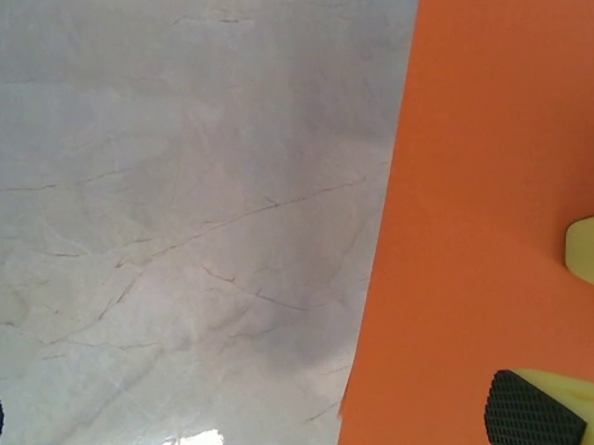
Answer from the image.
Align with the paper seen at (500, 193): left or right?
Pretty sure it's right.
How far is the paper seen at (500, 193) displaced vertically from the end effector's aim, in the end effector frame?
Target offset 3 mm up.
